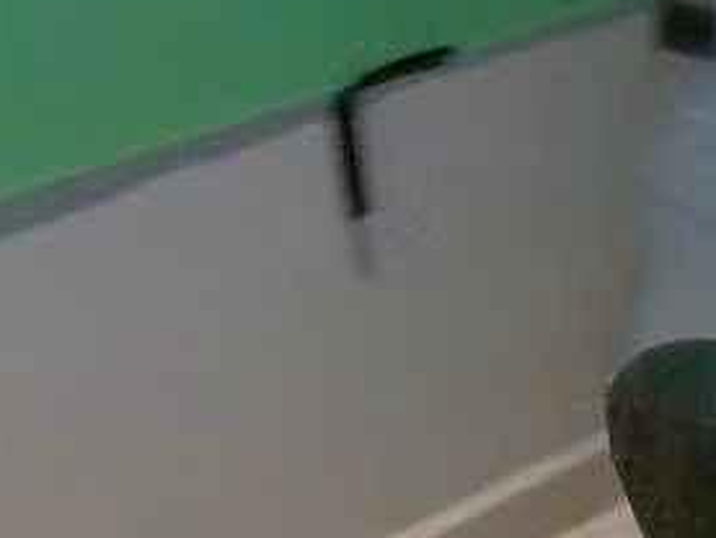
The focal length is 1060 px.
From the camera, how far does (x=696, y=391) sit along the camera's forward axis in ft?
0.29

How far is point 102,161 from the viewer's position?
633 mm

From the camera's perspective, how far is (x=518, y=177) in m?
0.84

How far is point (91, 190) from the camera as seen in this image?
2.096 feet

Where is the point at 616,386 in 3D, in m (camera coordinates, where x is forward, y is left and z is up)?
(0.100, -0.024, -0.011)

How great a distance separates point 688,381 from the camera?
91mm

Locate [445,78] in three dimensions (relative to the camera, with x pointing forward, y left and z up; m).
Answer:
(0.755, -0.060, 0.134)

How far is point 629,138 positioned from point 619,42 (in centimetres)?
8.7

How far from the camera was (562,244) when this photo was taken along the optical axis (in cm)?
89.6

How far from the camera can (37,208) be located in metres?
0.62

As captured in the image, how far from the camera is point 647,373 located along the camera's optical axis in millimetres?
96

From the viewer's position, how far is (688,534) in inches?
3.59

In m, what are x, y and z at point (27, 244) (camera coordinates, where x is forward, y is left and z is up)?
(0.632, 0.206, 0.015)
